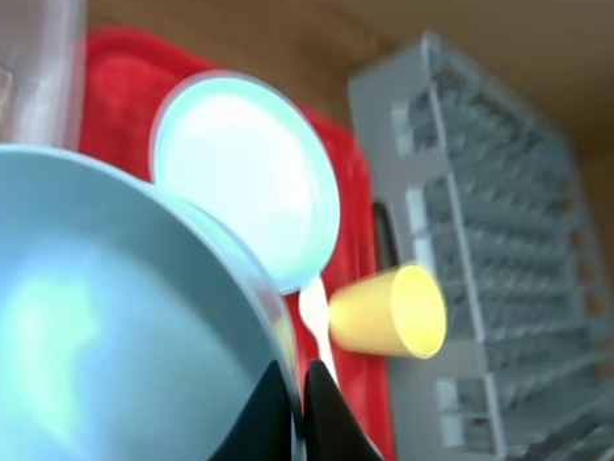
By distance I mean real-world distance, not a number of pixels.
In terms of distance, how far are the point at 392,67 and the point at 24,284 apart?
436 millimetres

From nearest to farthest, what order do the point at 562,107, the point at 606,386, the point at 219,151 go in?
the point at 219,151 → the point at 606,386 → the point at 562,107

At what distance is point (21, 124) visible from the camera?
254 mm

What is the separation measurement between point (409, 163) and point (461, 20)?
0.263 meters

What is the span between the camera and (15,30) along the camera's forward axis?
266 millimetres

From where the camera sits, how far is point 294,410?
0.255 feet

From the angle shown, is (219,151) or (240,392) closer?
(240,392)

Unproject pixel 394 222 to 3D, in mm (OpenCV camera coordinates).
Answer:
(91, -8, 449)

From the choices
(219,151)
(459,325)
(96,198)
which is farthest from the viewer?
(459,325)

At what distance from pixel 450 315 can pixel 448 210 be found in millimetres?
100

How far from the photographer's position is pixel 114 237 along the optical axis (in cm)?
13.0

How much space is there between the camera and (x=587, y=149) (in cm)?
89.6

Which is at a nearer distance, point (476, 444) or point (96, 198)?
point (96, 198)

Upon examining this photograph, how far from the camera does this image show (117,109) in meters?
0.298

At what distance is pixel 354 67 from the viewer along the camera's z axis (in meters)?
0.524

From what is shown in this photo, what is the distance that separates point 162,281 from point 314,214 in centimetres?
27.4

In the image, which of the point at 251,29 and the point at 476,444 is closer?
the point at 476,444

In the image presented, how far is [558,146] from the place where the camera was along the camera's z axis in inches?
30.15

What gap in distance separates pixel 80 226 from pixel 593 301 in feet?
2.592

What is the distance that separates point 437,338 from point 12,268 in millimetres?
309

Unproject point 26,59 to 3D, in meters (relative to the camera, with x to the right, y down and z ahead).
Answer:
(-0.178, -0.109, 0.266)

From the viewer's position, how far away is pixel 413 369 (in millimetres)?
410

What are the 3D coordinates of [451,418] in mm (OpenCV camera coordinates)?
(129, 168, 381)
